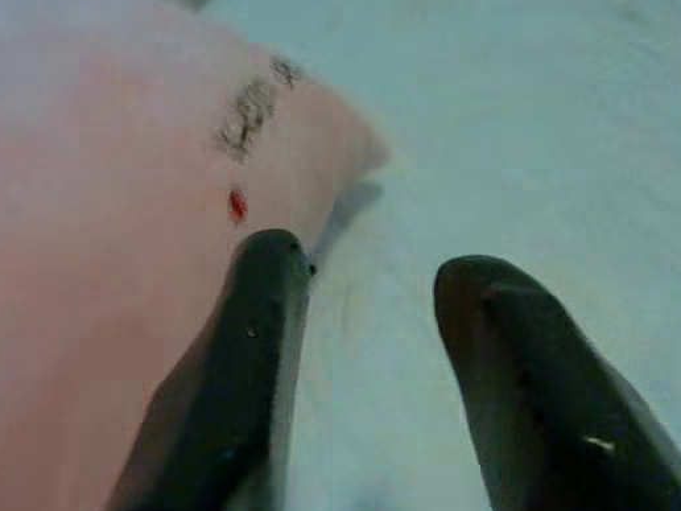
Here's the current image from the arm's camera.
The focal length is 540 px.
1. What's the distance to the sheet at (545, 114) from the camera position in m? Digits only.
0.441
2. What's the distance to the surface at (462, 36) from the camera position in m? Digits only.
0.555
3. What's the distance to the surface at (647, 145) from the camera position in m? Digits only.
0.412
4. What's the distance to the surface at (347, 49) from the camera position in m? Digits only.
0.512
